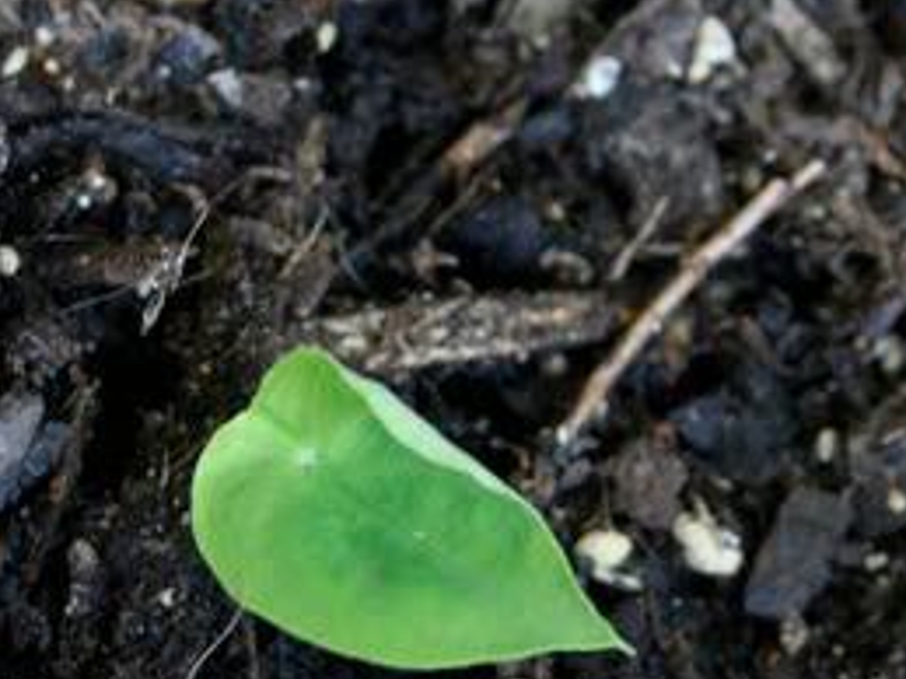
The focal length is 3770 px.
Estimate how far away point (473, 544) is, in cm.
26.1
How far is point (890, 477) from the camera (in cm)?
29.8
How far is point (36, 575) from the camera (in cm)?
27.6
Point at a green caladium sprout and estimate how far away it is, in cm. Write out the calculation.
Location: (379, 530)
Edges: (211, 442), (624, 652)
Apparent size = √((624 - 211)² + (652 - 442)²) = 463 px
Physical size ≈ 3.2 cm
Distance = focal length × physical size / apparent size = 3770 × 3.2 / 463 = 26.1 cm
